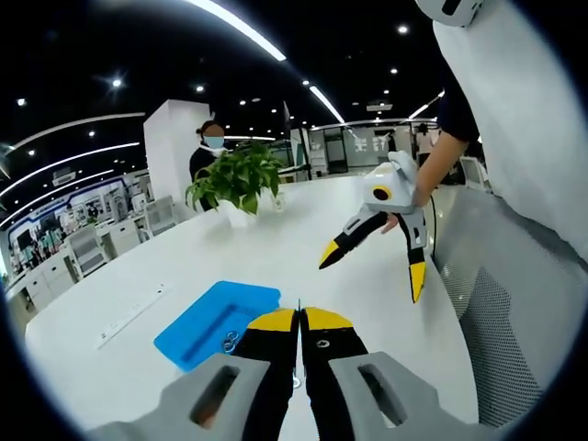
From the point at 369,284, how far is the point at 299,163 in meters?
1.933

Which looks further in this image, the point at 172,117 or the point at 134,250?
the point at 172,117

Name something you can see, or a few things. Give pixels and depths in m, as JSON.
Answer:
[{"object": "potted plant", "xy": [240, 179], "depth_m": 0.642}]

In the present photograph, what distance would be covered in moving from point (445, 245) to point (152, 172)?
162.55 inches

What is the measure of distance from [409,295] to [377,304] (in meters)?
0.059

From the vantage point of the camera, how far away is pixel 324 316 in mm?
95

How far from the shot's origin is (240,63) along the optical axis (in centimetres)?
241.0

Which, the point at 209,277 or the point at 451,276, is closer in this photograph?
the point at 451,276

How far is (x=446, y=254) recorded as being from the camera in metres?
0.308

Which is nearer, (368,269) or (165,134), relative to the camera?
(368,269)

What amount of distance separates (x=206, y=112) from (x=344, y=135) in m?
3.934

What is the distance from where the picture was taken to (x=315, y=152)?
562.6cm

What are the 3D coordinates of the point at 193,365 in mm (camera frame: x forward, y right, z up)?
(180, -142, -196)

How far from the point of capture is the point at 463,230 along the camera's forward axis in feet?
0.880

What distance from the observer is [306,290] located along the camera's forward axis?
1.088 feet

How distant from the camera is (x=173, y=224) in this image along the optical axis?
2.286 m

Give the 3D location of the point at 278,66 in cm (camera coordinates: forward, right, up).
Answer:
(276.6, -36.2, 288.5)

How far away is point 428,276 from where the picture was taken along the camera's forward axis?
28.8 centimetres
